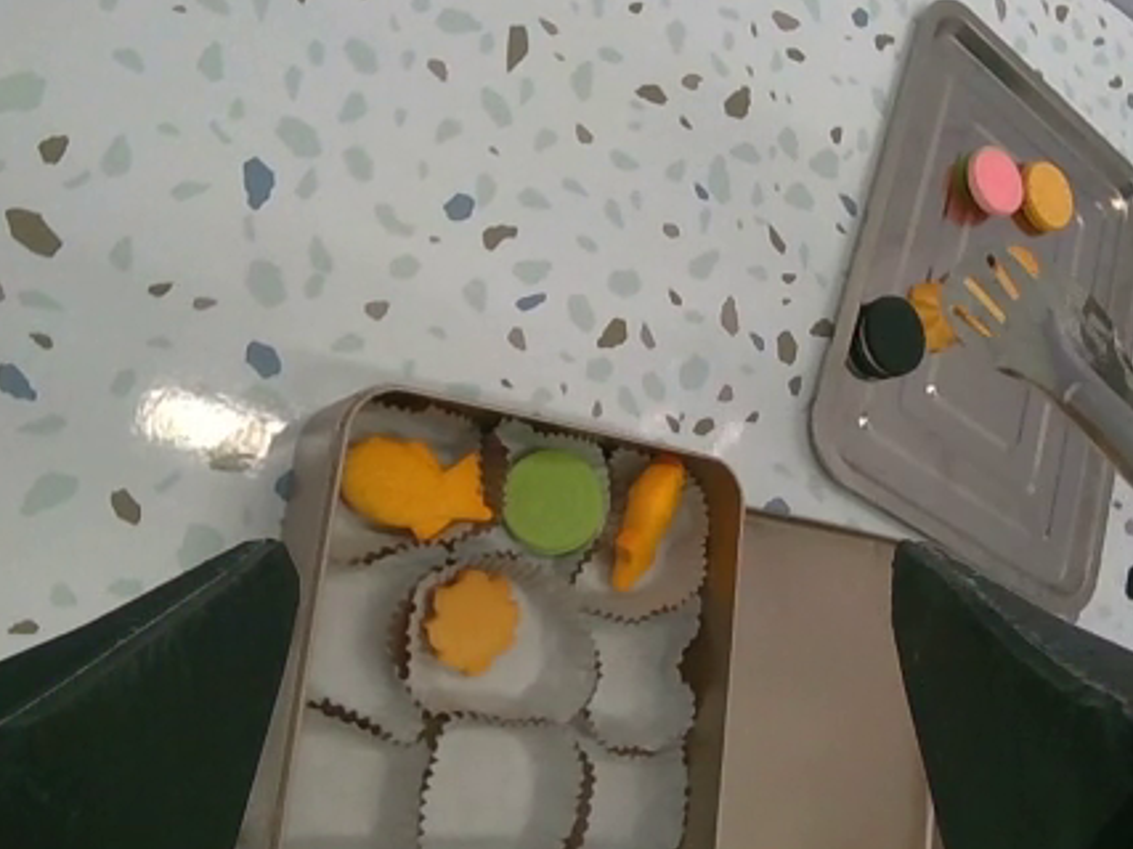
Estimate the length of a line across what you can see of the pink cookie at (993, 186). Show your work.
Real span ≈ 4.5 cm
Opposite edges: (993, 147), (993, 213)
Span in the image = 213 − 147 = 66 px
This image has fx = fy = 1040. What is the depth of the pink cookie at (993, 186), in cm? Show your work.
Distance from the camera = focal length × real span ÷ span in the image = 1040 × 4.5 ÷ 66 = 70.9 cm
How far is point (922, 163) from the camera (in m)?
0.647
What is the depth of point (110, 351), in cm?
38.1
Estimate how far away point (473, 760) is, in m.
0.419
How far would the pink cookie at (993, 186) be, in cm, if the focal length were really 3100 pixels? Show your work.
Distance from the camera = focal length × real span ÷ span in the image = 3100 × 4.5 ÷ 66 = 211.4 cm
